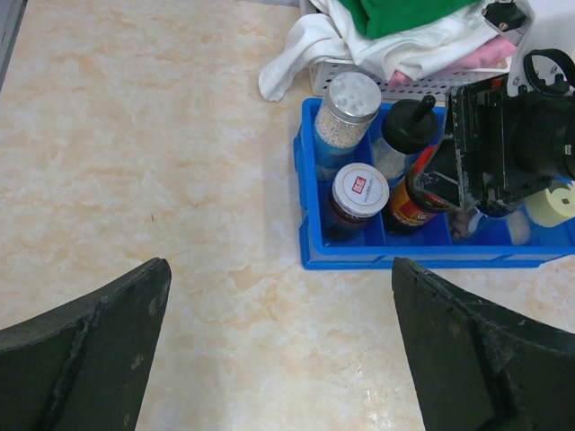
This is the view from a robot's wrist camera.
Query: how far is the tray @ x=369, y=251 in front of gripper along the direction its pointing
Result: 156 mm
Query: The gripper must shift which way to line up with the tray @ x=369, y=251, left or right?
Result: Right
